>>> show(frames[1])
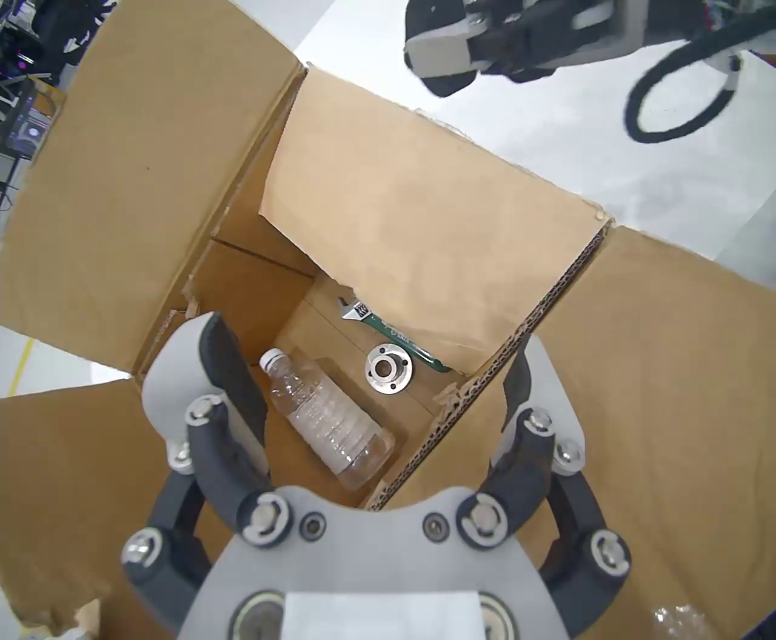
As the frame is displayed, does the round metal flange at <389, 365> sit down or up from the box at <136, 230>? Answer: down
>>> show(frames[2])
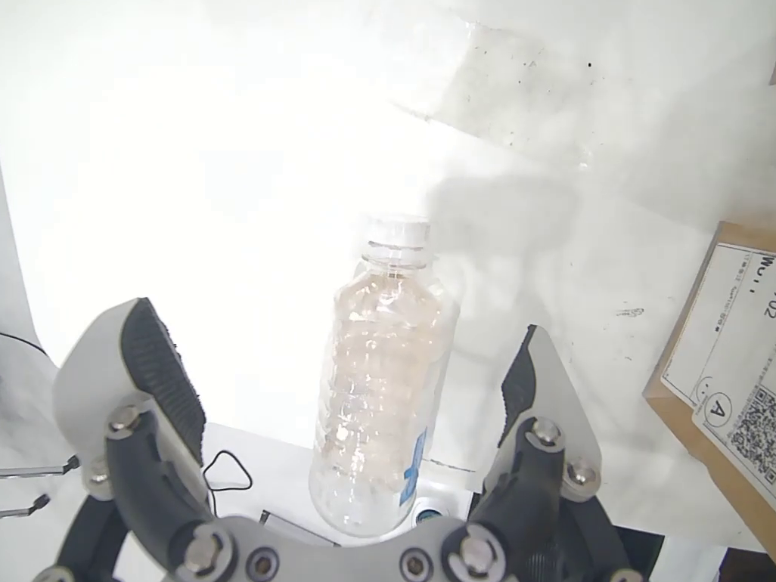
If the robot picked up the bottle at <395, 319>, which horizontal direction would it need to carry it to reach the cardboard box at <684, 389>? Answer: right
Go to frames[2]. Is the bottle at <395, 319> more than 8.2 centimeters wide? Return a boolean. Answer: false
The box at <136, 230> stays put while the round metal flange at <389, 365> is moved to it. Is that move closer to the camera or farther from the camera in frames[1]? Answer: closer
